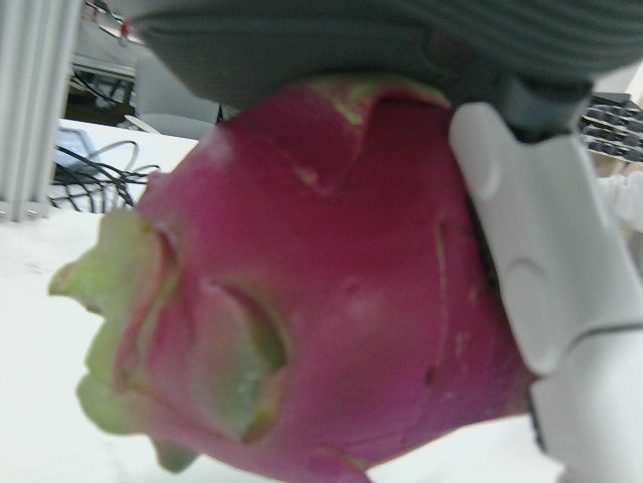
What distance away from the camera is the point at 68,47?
48.3cm

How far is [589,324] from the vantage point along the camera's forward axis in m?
0.07

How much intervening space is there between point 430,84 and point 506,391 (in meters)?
0.06

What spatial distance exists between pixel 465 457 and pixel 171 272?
45.0 centimetres

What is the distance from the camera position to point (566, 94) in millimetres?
74

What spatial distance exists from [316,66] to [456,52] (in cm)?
2.4

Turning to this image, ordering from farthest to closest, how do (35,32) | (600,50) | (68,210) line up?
(68,210) → (35,32) → (600,50)

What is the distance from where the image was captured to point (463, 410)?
0.09 m

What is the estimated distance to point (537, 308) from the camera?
7.1cm

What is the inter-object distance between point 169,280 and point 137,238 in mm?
11

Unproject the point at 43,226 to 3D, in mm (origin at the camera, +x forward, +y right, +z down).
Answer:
(541, -326, -15)

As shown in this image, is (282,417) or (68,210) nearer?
(282,417)

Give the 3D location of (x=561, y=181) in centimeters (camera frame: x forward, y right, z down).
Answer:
(7.1, 3.6, -0.9)

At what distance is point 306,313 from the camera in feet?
0.25

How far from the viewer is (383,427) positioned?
0.271 feet

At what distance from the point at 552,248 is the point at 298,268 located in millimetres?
39

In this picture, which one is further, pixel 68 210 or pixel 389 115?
pixel 68 210

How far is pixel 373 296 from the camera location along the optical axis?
75 millimetres

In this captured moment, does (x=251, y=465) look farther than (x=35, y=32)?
No

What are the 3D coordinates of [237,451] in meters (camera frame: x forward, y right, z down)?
(0.084, -0.015, 0.038)

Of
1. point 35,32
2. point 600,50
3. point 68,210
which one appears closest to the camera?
point 600,50

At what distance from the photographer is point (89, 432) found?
1.085 ft

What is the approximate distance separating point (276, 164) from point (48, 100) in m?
0.52
